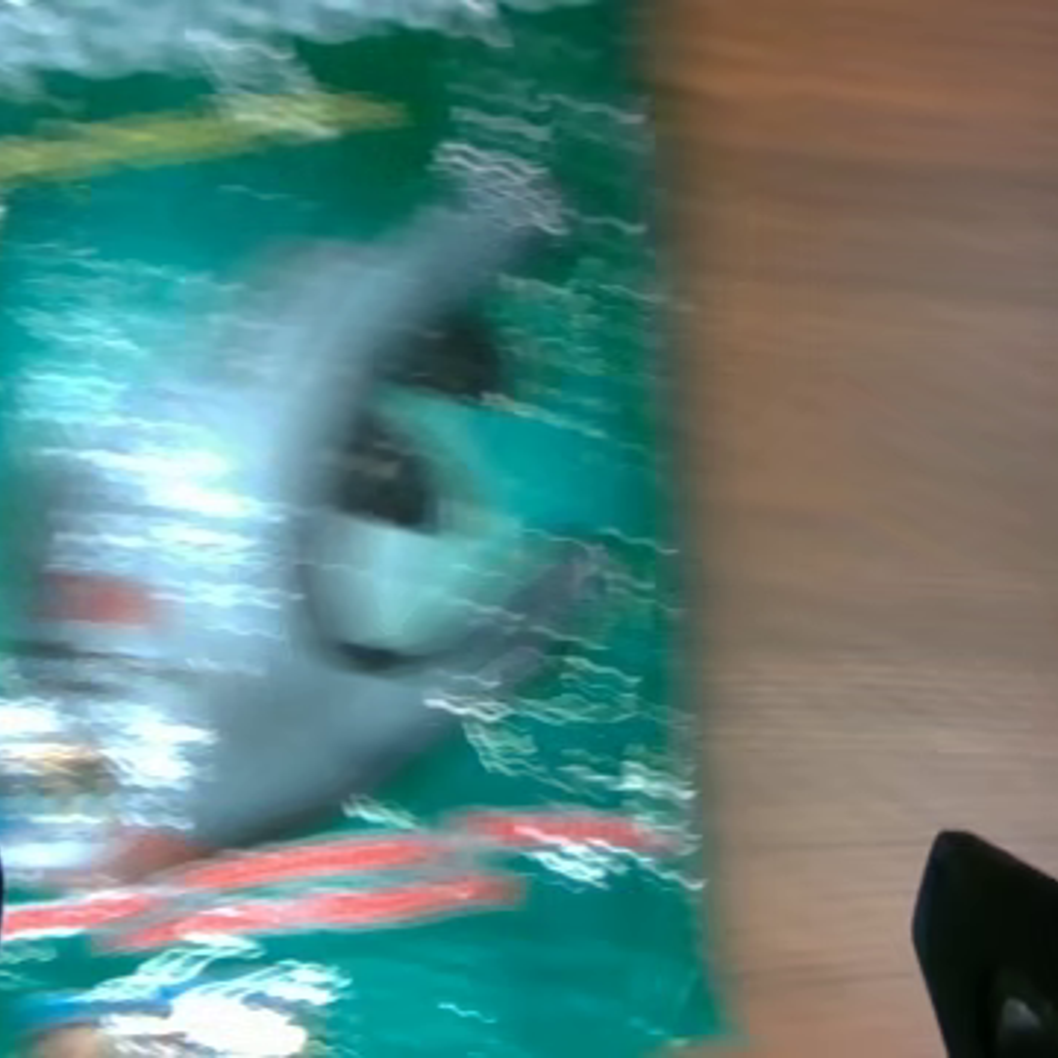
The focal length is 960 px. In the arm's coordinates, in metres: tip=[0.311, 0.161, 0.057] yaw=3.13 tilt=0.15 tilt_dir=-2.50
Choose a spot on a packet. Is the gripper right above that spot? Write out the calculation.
Packet: pixel (168, 280)
Going straight down, the gripper lands at: (408, 597)
Gap right in the picture ≈ -0.035 m
Gap up in the picture ≈ 0.052 m
Picture right, in the arm's axes = (cos(yaw), sin(yaw)) = (cos(3.13), sin(3.13)) = (-1.000, 0.012)
Picture up, in the arm's axes = (-sin(yaw), cos(yaw)) = (-0.012, -1.000)
Move = gap right · picture right + gap up · picture up = -0.035 · (-1.000, 0.012) + 0.052 · (-0.012, -1.000) = (0.034, -0.052) m
Target = tip + move = (0.311, 0.161) + (0.034, -0.052) = (0.345, 0.109) m
Length of the move = √(0.034² + (-0.052)²) = 0.062 m
Lined up (within 0.02 m)? 0.062 ≥ 0.02, so no
